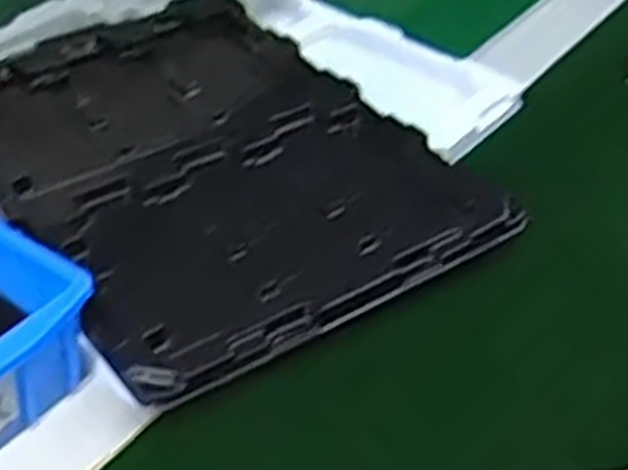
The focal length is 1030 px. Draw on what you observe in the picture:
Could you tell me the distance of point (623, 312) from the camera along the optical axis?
1.708 feet

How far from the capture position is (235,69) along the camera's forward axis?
0.613 metres

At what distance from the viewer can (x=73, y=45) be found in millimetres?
623

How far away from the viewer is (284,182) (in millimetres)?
533

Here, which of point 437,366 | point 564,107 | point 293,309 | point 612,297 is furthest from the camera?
point 564,107

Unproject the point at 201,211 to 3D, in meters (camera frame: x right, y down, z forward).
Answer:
(-0.056, -0.012, 0.513)

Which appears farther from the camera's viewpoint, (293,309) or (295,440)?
(295,440)

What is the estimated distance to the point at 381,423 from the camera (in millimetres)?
618

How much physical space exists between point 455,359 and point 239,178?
0.529ft

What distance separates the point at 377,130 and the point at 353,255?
0.352ft

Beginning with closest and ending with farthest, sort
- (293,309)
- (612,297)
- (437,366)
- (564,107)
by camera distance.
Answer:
(293,309), (612,297), (437,366), (564,107)

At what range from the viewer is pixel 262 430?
2.126ft

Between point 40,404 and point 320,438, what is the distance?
0.257 meters

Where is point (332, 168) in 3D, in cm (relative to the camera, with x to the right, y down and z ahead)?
(1.0, -3.5, 54.2)

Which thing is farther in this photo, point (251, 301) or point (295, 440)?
point (295, 440)

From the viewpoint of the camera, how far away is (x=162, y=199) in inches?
20.33

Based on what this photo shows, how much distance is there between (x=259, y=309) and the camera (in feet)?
1.502

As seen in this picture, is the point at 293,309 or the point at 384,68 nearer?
the point at 293,309

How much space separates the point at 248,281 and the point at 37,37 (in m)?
0.256

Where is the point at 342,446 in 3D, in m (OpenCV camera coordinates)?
(0.017, 0.130, 0.633)

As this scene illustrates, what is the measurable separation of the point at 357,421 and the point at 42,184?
0.241 metres

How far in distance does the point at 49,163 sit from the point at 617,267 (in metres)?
0.291

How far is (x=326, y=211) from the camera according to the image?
1.684 feet
